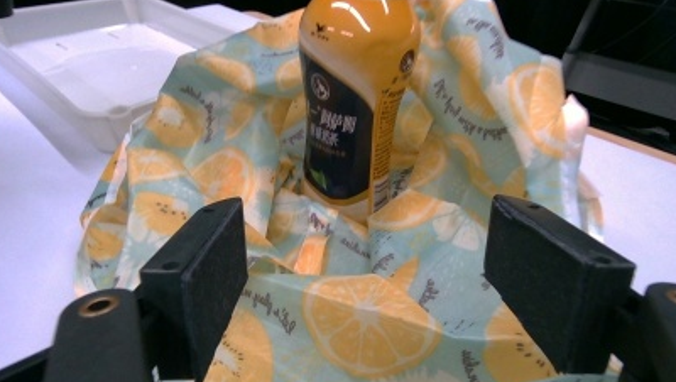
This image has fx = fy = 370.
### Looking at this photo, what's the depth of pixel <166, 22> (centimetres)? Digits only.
50.4

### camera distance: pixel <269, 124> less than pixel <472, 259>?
no

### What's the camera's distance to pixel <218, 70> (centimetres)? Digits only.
21.6

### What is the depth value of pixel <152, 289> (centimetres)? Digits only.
5.8

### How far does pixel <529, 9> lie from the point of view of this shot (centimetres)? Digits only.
169.1

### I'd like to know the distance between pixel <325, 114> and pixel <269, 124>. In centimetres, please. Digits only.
5.0

